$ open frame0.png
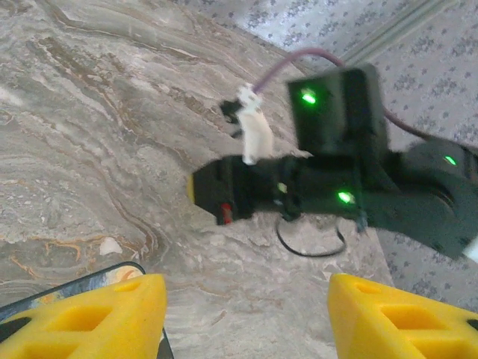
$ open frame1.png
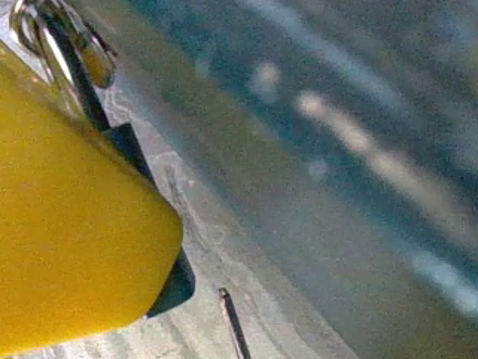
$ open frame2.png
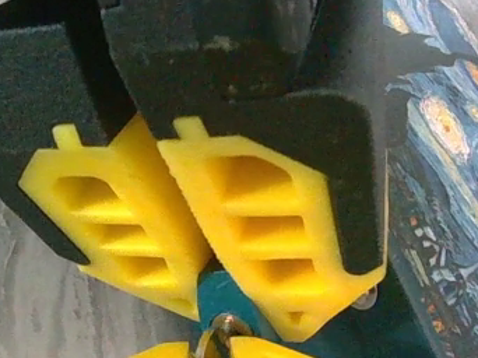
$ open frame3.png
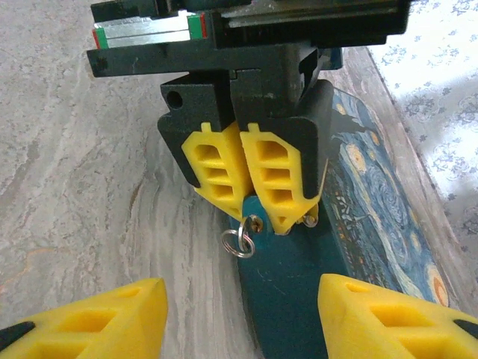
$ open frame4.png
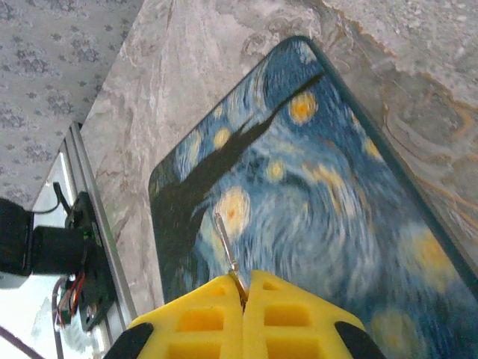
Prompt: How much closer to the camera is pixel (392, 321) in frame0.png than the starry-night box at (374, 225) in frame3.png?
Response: 10.6 cm

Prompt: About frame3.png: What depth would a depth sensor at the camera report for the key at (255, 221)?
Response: 13.6 cm

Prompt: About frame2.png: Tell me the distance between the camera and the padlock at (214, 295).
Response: 9.7 cm

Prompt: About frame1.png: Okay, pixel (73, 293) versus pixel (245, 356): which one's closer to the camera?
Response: pixel (73, 293)

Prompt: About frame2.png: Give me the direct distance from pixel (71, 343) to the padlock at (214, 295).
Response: 7.5 cm

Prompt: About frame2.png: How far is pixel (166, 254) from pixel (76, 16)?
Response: 4.3 cm

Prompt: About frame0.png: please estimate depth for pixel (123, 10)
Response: 42.2 cm

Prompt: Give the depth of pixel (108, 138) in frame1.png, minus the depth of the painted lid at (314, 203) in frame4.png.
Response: -3.0 cm

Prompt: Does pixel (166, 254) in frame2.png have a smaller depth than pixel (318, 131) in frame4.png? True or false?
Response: true

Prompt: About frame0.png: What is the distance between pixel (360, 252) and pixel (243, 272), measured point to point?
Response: 31.7 cm

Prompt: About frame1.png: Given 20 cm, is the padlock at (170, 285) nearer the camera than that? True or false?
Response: true

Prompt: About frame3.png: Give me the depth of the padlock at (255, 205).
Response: 12.7 cm

